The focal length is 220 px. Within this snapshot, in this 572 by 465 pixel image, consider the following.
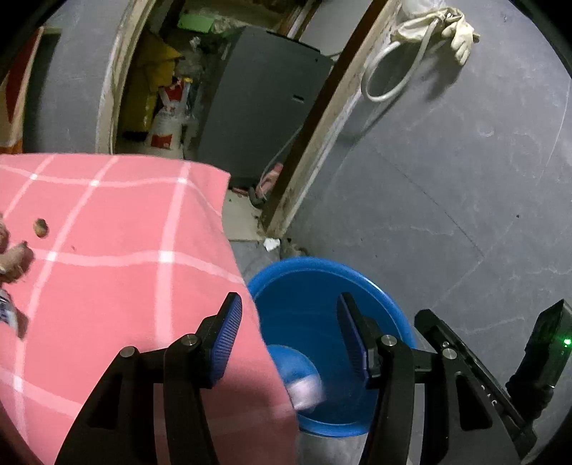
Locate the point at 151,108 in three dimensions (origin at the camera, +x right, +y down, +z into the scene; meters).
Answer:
(-0.895, -0.867, 1.034)

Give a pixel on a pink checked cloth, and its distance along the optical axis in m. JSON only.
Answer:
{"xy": [107, 250], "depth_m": 0.120}

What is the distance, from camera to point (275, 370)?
12.1 centimetres

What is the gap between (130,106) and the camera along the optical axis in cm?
93.7

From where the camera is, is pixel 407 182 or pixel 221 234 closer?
pixel 221 234

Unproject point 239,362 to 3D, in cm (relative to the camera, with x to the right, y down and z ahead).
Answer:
(-2.7, 6.9, 10.9)

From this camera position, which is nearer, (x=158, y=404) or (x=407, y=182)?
(x=158, y=404)

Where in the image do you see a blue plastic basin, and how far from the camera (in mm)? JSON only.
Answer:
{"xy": [321, 263], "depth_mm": 354}

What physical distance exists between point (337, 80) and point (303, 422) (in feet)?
2.925

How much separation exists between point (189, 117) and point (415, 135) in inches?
52.61

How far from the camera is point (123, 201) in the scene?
159 millimetres

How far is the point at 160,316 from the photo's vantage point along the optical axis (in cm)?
10.2

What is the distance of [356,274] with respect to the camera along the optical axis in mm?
362

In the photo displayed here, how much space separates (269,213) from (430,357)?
958mm

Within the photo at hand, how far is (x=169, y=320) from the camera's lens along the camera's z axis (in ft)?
0.338

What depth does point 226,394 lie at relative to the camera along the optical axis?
0.301 feet

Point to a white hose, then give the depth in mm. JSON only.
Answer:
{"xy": [386, 78], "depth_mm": 549}

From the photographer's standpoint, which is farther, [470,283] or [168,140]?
[168,140]

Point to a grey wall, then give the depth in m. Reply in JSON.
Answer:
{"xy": [446, 178], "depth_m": 0.471}

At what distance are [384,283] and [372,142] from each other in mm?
494

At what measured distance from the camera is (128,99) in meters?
0.901
